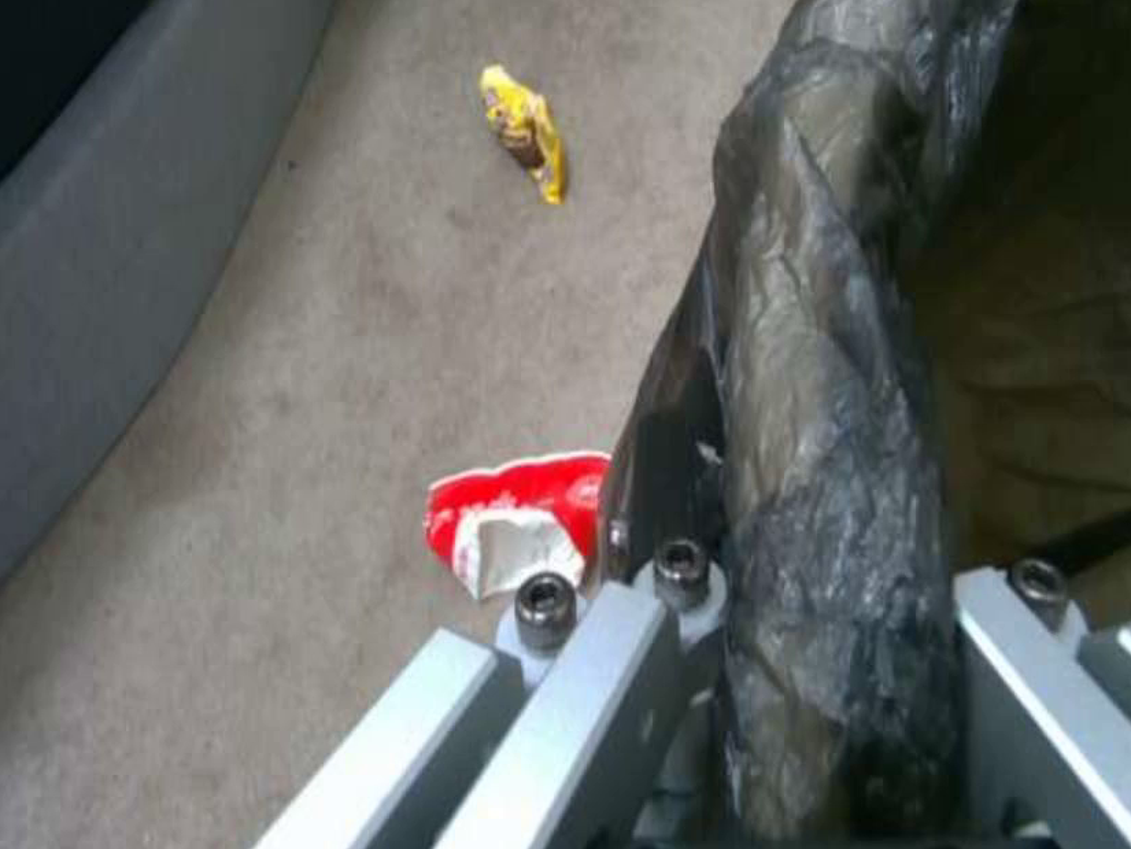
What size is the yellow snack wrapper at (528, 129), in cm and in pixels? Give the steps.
Real span ≈ 16.5 cm
Edges: (489, 67), (564, 185)
Span in the image = √((564 - 489)² + (185 - 67)²) = 140 px
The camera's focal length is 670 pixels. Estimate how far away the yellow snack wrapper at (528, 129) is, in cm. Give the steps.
Distance from the camera = focal length · real span / span in the image = 670 · 16.5 / 140 = 79.0 cm
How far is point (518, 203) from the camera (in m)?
0.738
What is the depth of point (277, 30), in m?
0.798
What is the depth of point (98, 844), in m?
0.464
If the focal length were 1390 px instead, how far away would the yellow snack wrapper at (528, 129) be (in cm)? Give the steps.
Distance from the camera = focal length · real span / span in the image = 1390 · 16.5 / 140 = 163.8 cm
